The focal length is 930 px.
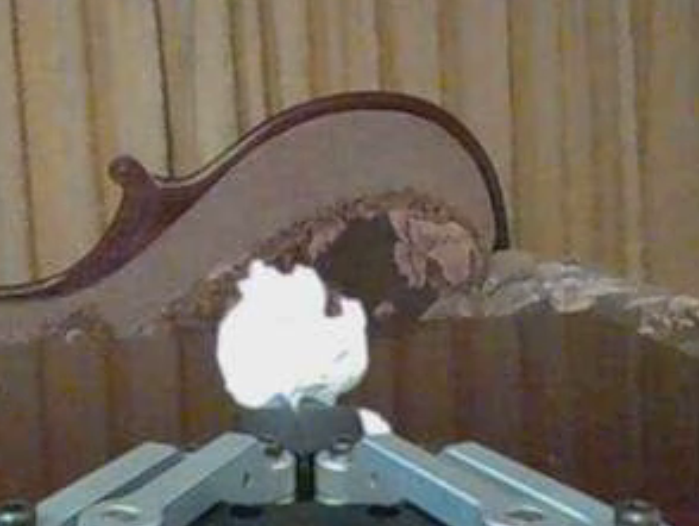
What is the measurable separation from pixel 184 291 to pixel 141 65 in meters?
0.88

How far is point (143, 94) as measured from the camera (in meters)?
2.38

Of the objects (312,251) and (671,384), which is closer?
(671,384)

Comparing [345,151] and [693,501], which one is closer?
[693,501]

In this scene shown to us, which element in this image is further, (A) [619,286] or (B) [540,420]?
(A) [619,286]

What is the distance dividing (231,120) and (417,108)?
629 mm

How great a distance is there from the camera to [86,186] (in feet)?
7.97

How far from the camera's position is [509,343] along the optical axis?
0.74 m

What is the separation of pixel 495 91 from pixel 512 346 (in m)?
1.92

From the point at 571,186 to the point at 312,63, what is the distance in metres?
0.80

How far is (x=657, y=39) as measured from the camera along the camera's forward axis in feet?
8.61

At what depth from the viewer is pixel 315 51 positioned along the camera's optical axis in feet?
8.17

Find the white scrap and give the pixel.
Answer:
[291, 336]

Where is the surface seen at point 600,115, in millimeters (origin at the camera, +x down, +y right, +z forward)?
(-410, 684, 2628)

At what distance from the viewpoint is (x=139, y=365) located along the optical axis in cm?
69.2

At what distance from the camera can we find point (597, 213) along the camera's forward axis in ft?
8.75

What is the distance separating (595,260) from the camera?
2.68 m

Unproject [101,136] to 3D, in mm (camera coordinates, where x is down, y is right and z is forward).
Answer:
(-336, -661, 2413)
